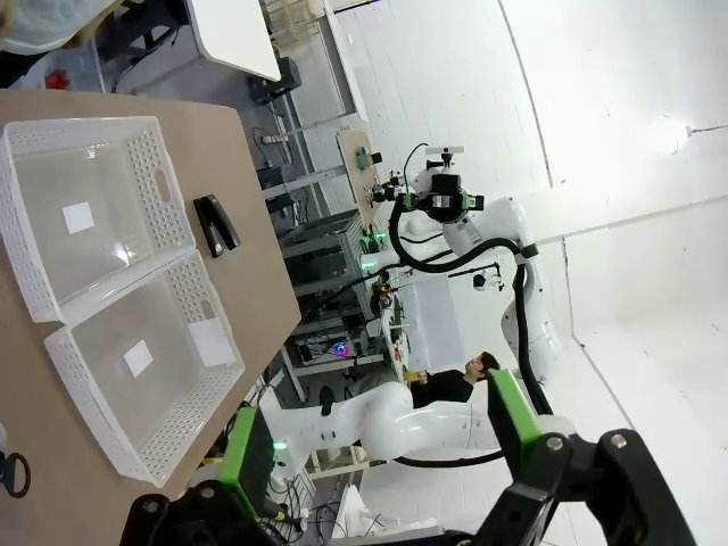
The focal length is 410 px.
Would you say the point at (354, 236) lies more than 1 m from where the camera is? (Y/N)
Y
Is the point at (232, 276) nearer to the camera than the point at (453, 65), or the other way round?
point at (232, 276)
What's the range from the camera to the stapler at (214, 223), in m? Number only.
0.74
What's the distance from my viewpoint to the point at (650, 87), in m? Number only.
2.73
